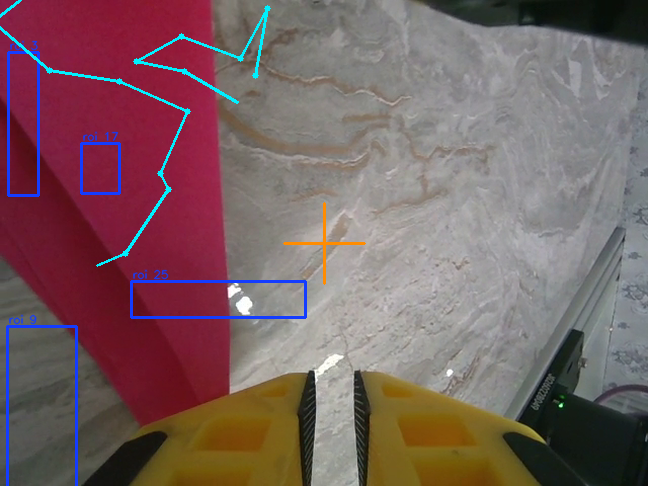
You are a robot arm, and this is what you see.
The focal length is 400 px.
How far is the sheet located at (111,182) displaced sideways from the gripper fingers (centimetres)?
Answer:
4.0 centimeters left
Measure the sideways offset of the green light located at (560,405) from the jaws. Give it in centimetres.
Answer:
18.6 centimeters right
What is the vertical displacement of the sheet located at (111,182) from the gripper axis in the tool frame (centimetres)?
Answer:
5.1 centimeters up
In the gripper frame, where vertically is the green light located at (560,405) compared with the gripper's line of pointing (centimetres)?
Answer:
18.6 centimeters down
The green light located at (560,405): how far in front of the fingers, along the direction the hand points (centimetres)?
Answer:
Approximately 16.7 centimeters
